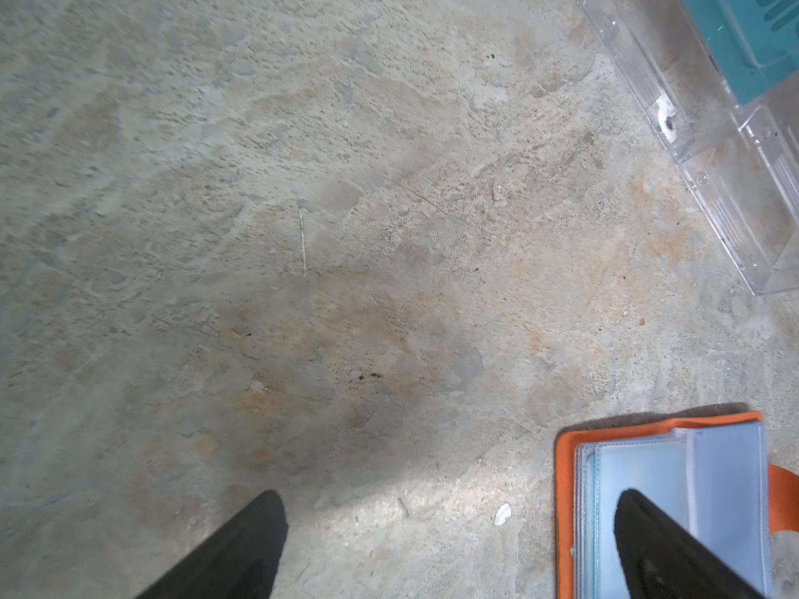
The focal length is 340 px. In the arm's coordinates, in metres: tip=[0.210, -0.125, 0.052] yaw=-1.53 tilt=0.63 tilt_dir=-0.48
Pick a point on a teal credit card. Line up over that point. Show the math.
Teal credit card: at (766, 25)
Where the gripper would land: (403, 453)
Error right in the image ≈ 0.163 m
Error up in the image ≈ 0.182 m
Image right, in the arm's axes = (cos(yaw), sin(yaw)) = (cos(-1.53), sin(-1.53)) = (0.041, -0.999)
Image up, in the arm's axes = (-sin(yaw), cos(yaw)) = (0.999, 0.041)
Move = error right × image right + error up × image up = 0.163 × (0.041, -0.999) + 0.182 × (0.999, 0.041) = (0.189, -0.155) m
New position = tip + move = (0.210, -0.125) + (0.189, -0.155) = (0.399, -0.280) m
Length of the move = √(0.189² + (-0.155)²) = 0.244 m
Already lined up (within 0.02 m)? 0.244 ≥ 0.02, so no
